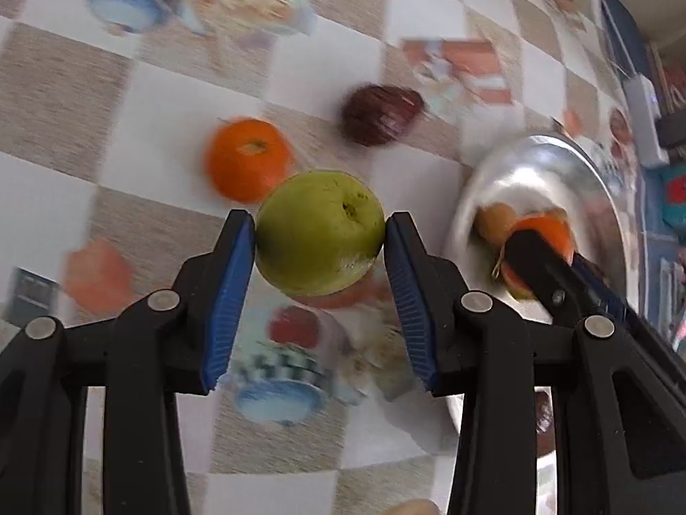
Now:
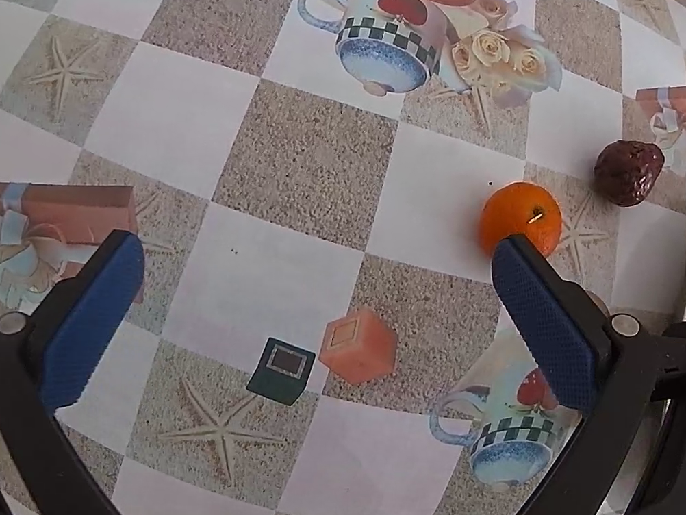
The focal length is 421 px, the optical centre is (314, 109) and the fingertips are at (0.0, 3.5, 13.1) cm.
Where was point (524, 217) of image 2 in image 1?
[244, 151]
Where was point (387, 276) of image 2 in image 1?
[120, 208]
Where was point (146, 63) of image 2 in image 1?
out of view
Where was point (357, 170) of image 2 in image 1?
[92, 106]
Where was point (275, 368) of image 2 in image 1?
[25, 298]
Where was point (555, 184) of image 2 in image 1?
[295, 123]
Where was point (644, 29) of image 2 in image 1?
out of view
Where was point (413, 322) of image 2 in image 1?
[148, 254]
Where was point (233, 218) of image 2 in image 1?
out of view
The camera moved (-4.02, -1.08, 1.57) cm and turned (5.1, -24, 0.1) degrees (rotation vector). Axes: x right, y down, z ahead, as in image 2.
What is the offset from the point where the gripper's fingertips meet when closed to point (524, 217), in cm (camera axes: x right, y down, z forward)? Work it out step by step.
In image 1: (244, 151)
Lens distortion: too large to triangulate
Estimated depth ≈ 14.6 cm
Right of the camera ≈ 8.2 cm
Down from the camera ≈ 4.2 cm
Offset = (right, down, depth) - fingertips = (8.2, 4.2, 14.6) - (0.0, 3.5, 13.1) = (8.2, 0.7, 1.5) cm
Would the fingertips close on that exact spot? no
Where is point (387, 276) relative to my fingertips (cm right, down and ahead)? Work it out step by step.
In image 1: (120, 208)
Lens distortion: too large to triangulate
Estimated depth ≈ 16.0 cm
Right of the camera ≈ 3.0 cm
Down from the camera ≈ 6.8 cm
Offset = (right, down, depth) - fingertips = (3.0, 6.8, 16.0) - (0.0, 3.5, 13.1) = (3.0, 3.3, 2.9) cm
Would the fingertips close on that exact spot? no
